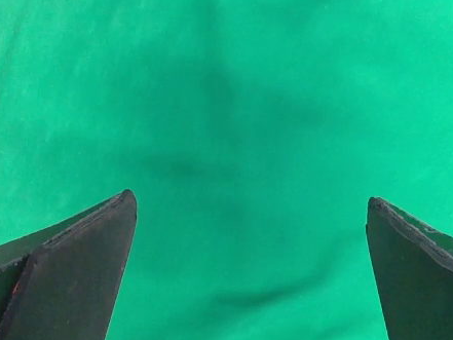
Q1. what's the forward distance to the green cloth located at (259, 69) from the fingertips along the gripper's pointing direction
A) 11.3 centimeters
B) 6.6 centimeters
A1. A

